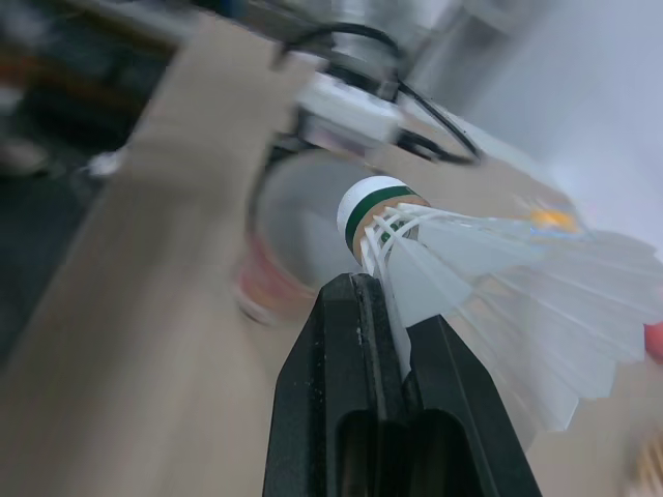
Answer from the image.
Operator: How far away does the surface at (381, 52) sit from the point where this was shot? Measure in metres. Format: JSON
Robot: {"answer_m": 0.260}
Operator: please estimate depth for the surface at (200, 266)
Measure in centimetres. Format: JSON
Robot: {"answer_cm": 29.2}
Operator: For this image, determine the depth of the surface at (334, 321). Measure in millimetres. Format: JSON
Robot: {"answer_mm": 69}
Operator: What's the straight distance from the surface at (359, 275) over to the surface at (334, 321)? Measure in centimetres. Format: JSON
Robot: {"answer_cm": 1.3}
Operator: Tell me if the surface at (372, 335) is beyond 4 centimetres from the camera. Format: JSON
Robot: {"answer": true}
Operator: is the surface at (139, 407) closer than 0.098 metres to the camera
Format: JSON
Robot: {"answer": false}
